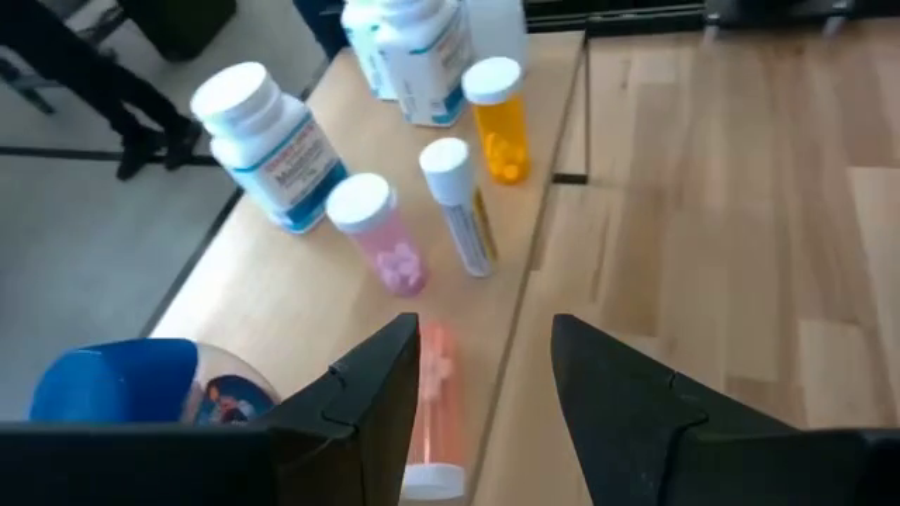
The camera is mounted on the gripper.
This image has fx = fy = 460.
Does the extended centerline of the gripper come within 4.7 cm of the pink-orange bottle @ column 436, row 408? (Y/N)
N
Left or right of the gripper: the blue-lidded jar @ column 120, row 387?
left
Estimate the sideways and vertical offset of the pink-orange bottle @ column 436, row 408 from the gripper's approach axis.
left: 1.7 cm, down: 6.6 cm
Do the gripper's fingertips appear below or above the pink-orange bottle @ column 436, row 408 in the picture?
above
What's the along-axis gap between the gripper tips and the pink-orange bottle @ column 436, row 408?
about 5.7 cm
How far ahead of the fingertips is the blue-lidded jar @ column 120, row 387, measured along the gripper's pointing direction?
about 0.5 cm
